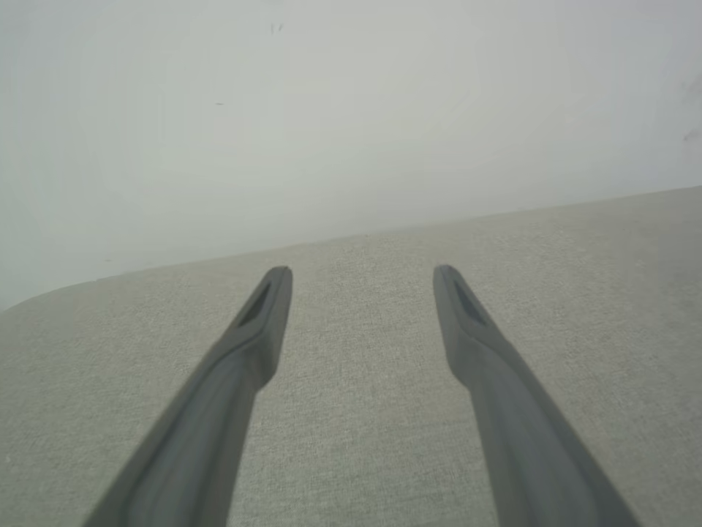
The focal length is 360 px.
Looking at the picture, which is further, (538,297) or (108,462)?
(538,297)

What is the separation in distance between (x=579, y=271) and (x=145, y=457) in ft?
1.164

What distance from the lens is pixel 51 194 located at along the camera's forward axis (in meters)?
0.615

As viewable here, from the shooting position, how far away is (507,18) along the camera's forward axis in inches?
20.22

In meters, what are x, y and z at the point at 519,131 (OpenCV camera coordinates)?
(0.298, -0.234, 0.605)

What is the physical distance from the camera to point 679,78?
0.569 meters

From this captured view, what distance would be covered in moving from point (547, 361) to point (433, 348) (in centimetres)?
7.8

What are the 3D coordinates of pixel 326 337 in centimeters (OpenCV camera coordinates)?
(-2.0, 5.9, 29.4)

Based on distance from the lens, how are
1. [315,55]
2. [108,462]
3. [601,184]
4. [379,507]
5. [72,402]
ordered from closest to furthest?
[379,507], [108,462], [72,402], [315,55], [601,184]

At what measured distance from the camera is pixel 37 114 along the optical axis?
1.796ft

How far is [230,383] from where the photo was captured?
73 mm

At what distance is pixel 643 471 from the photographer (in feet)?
0.572

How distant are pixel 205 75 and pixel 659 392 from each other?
637 millimetres

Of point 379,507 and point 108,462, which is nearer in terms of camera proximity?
point 379,507

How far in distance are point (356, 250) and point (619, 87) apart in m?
0.572

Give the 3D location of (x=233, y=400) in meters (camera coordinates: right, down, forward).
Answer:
(-0.023, 0.027, 0.072)

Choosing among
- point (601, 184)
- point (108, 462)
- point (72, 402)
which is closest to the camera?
point (108, 462)

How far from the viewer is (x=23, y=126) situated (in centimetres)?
55.5

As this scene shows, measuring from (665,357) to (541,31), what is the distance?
532 mm

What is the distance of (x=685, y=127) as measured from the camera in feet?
2.024

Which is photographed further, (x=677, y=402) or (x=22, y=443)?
(x=22, y=443)

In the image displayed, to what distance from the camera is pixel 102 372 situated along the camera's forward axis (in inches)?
11.85

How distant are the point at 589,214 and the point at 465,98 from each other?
28.2 centimetres
